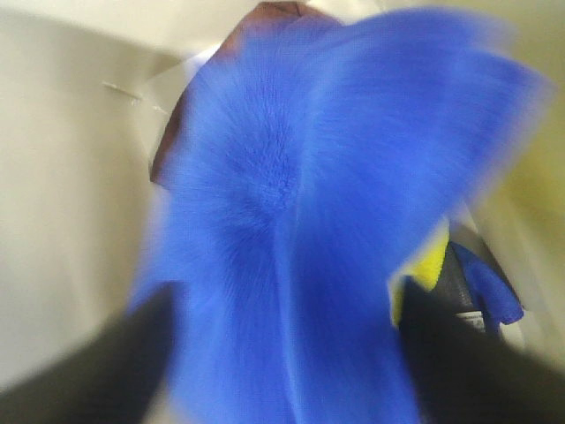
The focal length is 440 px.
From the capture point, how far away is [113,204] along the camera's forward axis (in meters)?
0.38

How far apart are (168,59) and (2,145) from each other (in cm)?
17.3

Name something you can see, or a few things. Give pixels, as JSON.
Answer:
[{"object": "folded towel", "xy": [291, 222]}]

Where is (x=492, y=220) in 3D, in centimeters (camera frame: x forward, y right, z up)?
(32.4, 15.2, -1.7)

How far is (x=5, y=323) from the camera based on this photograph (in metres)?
0.40

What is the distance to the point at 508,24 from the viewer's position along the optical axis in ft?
1.06

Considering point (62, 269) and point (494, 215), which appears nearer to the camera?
point (494, 215)

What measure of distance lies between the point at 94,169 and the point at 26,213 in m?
0.08

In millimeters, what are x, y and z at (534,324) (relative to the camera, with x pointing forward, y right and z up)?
(318, 179, -91)

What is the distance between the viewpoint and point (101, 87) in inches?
15.10

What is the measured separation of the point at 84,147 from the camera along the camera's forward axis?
0.39m

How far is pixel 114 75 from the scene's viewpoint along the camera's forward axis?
38.2cm

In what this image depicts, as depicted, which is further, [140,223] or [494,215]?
[140,223]

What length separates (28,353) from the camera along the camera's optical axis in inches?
15.54

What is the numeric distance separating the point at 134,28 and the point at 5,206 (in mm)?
196

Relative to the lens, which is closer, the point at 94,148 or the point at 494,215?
the point at 494,215

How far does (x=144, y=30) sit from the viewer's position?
376 mm

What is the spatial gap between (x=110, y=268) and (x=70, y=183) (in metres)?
0.08
